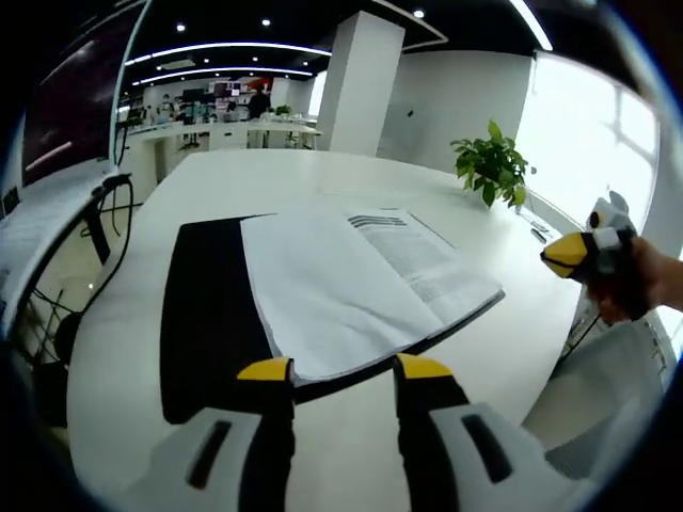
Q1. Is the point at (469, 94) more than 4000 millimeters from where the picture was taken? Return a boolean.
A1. False

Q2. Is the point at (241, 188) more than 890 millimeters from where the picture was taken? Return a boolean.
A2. False

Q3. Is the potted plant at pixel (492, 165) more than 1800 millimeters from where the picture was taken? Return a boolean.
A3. False

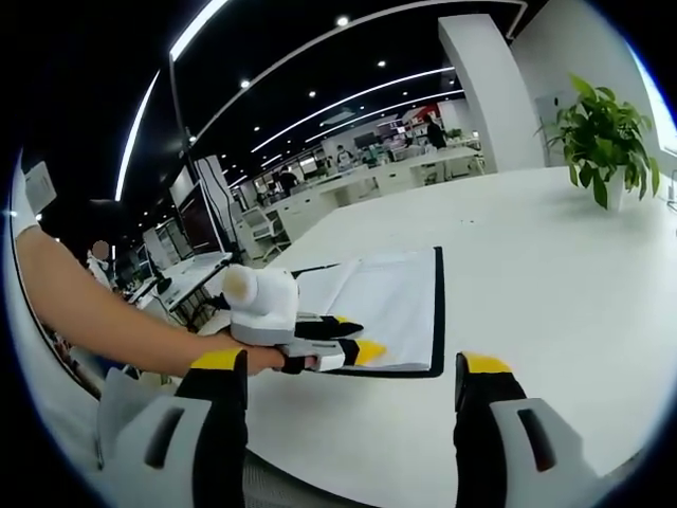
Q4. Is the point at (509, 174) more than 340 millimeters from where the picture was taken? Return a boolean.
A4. True

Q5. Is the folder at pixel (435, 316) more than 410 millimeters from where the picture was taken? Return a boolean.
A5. False

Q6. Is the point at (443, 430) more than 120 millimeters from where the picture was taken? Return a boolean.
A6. True

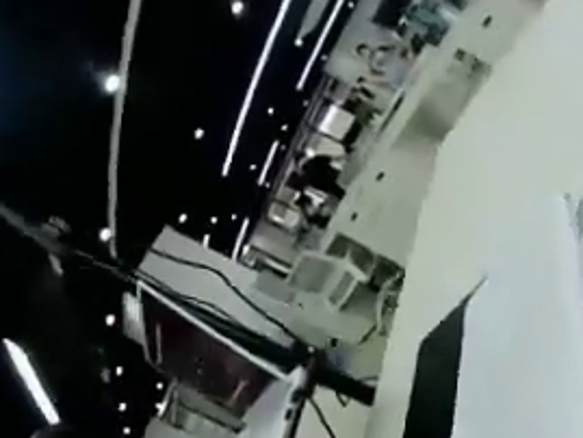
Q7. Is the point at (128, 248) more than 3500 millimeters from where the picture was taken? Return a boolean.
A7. True

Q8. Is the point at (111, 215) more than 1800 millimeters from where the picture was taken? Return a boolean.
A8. True

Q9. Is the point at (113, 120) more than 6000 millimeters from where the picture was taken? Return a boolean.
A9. False

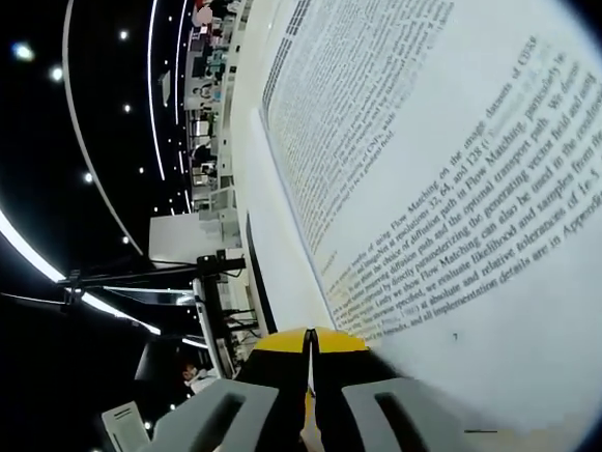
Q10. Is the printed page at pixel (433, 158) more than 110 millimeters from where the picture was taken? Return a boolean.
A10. False

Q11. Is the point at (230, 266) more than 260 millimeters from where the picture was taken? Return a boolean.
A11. True

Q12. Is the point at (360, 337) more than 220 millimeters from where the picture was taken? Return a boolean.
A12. False

